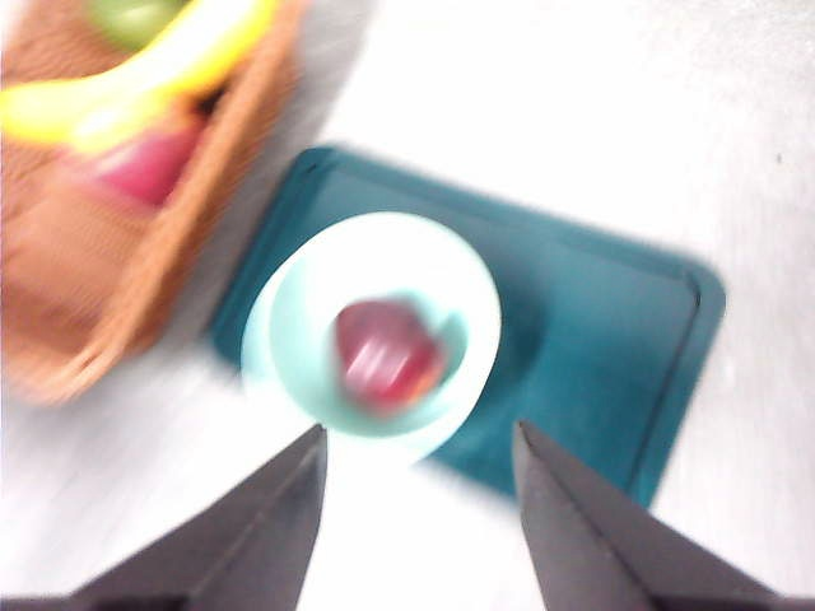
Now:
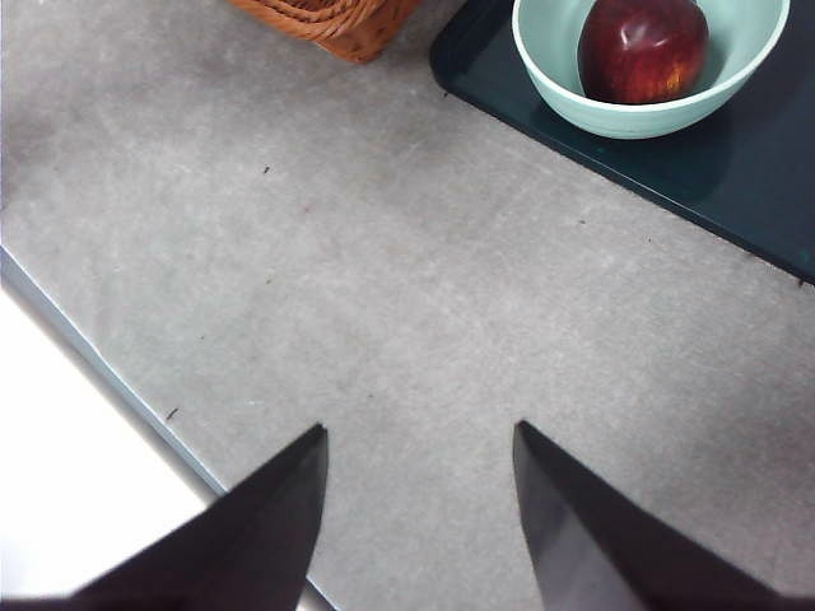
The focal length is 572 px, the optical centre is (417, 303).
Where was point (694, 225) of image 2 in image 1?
[481, 494]
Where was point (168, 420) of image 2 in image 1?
out of view
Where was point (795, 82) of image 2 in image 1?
[543, 328]
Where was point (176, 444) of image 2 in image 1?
out of view
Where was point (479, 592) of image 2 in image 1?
out of view
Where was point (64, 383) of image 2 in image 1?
out of view
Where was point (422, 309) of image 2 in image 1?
out of view
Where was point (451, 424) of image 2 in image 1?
out of view
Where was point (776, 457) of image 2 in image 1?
out of view
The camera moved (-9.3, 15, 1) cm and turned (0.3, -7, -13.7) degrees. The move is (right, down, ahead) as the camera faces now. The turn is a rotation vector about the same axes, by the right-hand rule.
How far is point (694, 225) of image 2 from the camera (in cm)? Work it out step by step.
In image 1: (481, 494)
Lens distortion: small
Corrected for the turn = (481, 494) rotated by (-0.3, 7, 13.7) degrees = (504, 519)
Parallax in y = 519 - 225 = 294 px
Pixels from centre = 519 - 303 = 216 px
Depth = (focal length * move down - pixels from centre * move ahead) / parallax = (572 * 15 - 216 * 1) / 294 = (8580 - 216) / 294 = 8364 / 294 = 28.4 cm
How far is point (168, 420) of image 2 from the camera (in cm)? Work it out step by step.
In image 1: out of view, so can't triangulate
Depth by eye ≈ 32.5 cm
